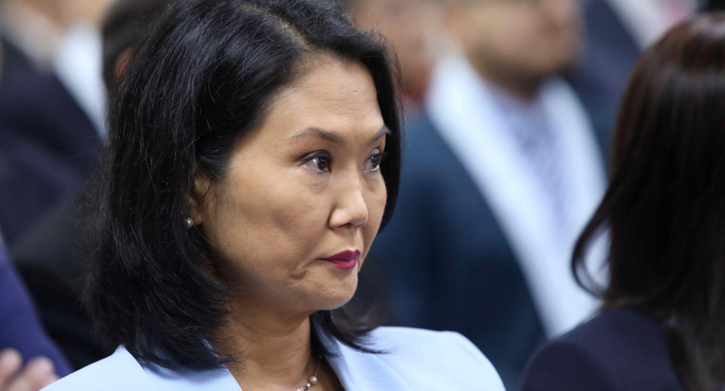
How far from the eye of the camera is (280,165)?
3322 millimetres

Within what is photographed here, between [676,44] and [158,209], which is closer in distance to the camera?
[158,209]

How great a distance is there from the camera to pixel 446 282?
7441 mm

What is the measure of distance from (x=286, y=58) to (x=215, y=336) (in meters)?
0.54

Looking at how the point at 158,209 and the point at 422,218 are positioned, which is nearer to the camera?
the point at 158,209

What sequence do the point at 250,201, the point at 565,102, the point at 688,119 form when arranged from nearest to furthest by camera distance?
the point at 250,201 < the point at 688,119 < the point at 565,102

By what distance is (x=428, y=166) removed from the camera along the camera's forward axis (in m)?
7.66

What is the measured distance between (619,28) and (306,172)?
9.13 metres

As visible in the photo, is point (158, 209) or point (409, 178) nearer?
point (158, 209)

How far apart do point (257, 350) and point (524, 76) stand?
199 inches

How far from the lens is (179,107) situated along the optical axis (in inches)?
132

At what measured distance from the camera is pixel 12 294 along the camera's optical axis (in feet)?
14.2

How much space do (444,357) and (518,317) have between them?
135 inches

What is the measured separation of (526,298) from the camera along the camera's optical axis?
7.68 meters

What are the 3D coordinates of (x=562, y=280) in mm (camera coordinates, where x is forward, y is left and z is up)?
(7984, -814, -348)

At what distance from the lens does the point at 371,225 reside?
358 cm

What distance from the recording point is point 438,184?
7582 mm

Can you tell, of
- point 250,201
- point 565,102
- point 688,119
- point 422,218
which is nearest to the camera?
point 250,201

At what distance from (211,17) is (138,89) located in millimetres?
188

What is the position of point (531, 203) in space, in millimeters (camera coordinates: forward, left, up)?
(8203, -707, -32)

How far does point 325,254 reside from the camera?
3.42 metres

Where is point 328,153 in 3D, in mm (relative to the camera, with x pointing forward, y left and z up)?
(3414, 59, 73)

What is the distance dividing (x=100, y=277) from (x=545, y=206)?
16.3 ft
